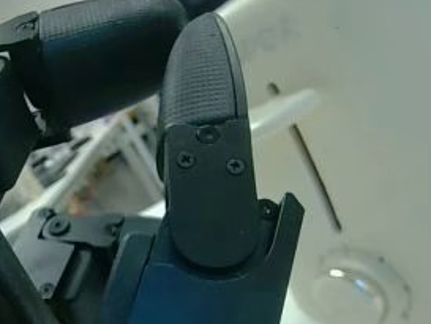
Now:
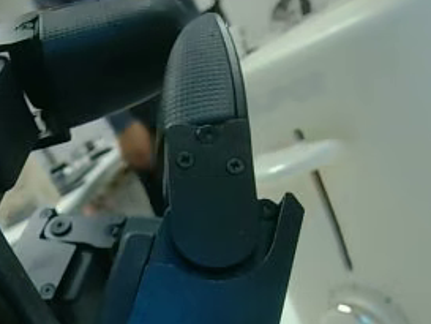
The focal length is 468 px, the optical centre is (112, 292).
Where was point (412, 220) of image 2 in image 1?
[401, 170]
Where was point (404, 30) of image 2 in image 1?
out of view
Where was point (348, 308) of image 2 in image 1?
[340, 273]
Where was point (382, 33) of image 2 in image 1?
out of view
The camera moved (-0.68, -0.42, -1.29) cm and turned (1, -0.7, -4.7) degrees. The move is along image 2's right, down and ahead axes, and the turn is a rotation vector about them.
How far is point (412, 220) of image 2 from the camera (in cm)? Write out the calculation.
Match in image 1: (401, 170)
Lens distortion: small
Without the rotation = (401, 170) rotated by (-1, 0.7, 4.7) degrees = (417, 202)
Parallax in y = 202 - 220 = -18 px
Pixels from centre = 202 - 292 = -90 px
Depth = (focal length · move down - pixels from centre · move ahead) / parallax = (468 · (-0.42) - (-90) · (-1.29)) / (-18) = (-196.56 - 116.1) / (-18) = -312.66 / (-18) = 17.4 cm
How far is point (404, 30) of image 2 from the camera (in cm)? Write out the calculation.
Match in image 1: out of view, so can't triangulate
Estimated depth ≈ 14.0 cm
